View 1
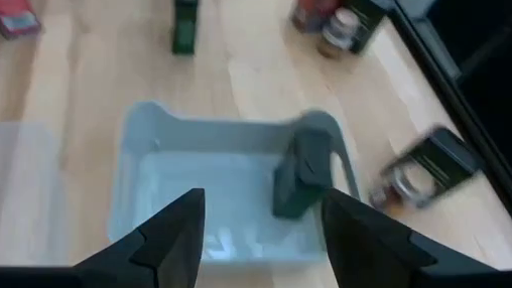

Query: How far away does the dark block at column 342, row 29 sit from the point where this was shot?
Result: 44.6 centimeters.
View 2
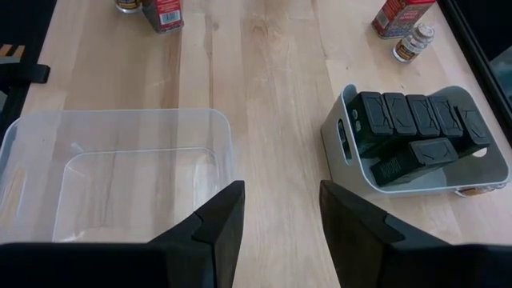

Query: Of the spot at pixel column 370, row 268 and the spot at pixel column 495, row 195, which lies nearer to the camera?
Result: The spot at pixel column 370, row 268.
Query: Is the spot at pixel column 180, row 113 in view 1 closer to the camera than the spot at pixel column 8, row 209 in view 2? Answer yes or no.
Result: No.
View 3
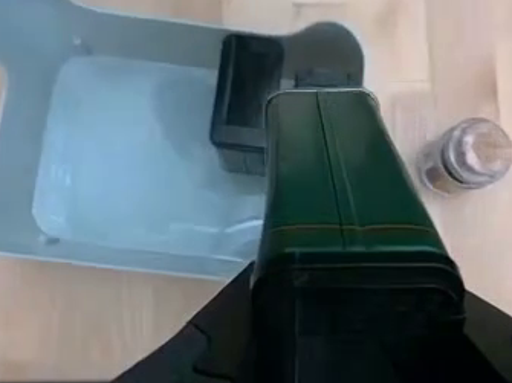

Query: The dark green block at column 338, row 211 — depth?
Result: 8.1 centimeters.
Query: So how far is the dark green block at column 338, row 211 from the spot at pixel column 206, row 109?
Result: 25.7 centimeters.
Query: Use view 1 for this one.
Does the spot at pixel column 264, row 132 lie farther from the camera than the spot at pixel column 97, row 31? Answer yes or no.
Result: No.
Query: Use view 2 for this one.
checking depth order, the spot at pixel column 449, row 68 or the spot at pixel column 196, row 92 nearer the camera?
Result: The spot at pixel column 196, row 92.
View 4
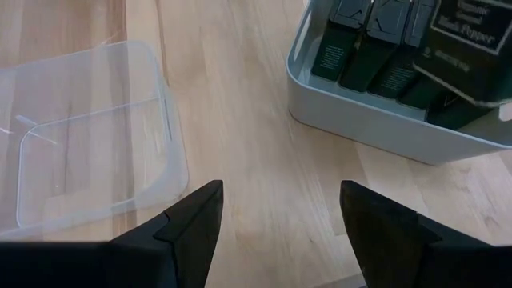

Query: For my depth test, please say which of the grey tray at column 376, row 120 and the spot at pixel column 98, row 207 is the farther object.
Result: The spot at pixel column 98, row 207.
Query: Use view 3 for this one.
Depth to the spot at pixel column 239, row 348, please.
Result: 6.7 centimeters.
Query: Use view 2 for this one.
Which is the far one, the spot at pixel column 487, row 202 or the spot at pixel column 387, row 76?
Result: The spot at pixel column 387, row 76.
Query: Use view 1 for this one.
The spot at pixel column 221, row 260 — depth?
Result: 29.3 centimeters.
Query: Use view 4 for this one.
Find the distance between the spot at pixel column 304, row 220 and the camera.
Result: 25.1 centimeters.
